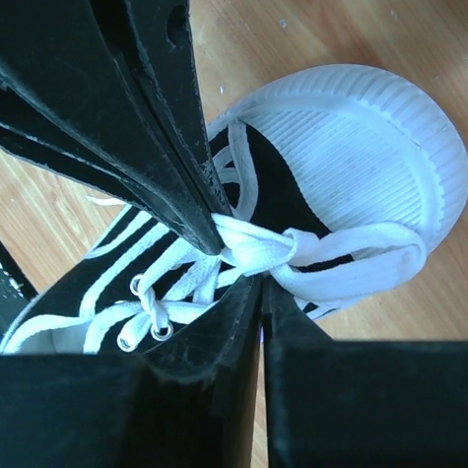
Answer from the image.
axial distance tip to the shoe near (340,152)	26mm.
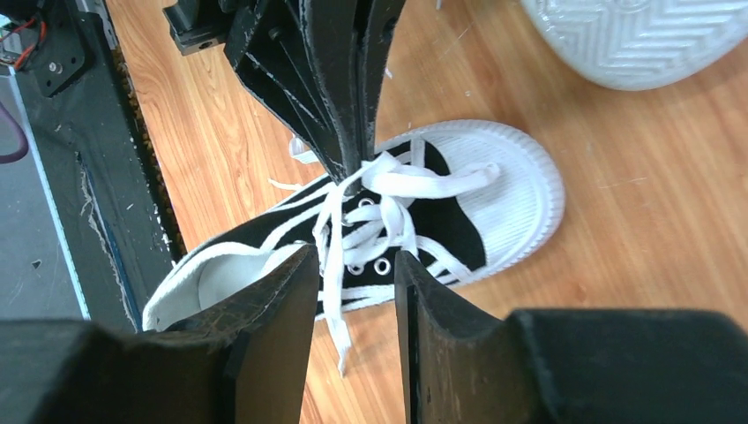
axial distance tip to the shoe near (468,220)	37mm.
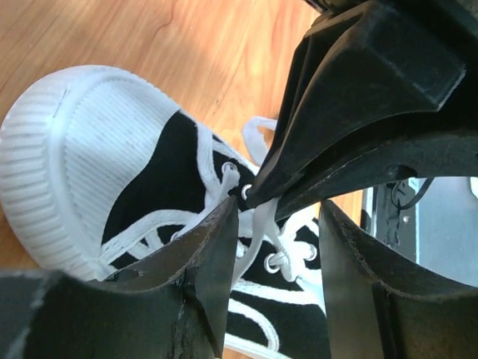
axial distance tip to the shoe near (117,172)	7mm.
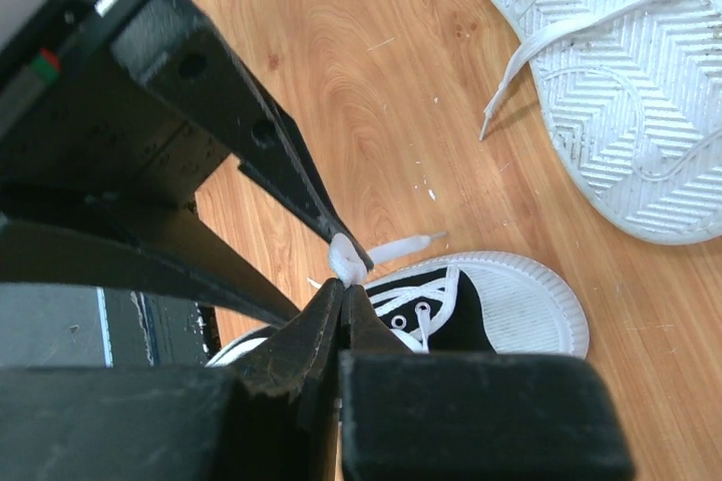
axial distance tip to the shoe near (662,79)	102mm.
